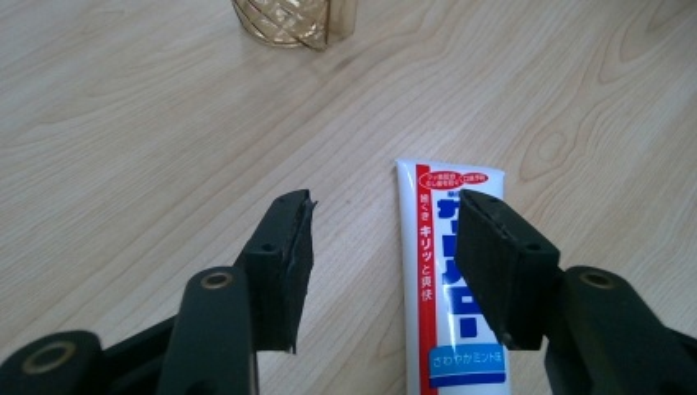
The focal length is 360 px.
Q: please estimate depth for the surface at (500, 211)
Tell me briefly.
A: 3.4 inches or so.
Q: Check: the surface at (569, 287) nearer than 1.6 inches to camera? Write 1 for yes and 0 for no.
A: 0
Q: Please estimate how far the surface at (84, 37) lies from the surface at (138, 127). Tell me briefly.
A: Approximately 3.6 inches.
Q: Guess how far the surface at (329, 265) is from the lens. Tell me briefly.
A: Somewhere near 7.3 inches.
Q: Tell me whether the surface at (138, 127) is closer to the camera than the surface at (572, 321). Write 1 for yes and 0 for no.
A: 0
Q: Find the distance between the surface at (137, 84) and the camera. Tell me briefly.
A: Around 9.0 inches.
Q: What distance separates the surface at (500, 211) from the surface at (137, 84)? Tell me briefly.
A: My estimate is 9.4 inches.
